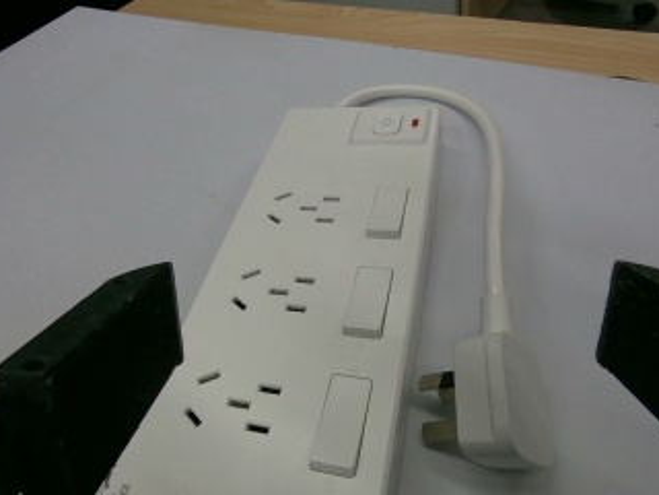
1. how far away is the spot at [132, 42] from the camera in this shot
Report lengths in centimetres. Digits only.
42.2
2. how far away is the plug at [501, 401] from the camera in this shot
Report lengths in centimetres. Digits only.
12.0
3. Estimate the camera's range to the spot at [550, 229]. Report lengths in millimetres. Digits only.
195
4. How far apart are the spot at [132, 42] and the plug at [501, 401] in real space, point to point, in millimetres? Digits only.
445
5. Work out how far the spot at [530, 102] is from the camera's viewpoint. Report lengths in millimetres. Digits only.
253
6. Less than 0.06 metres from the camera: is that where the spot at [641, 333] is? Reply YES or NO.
NO
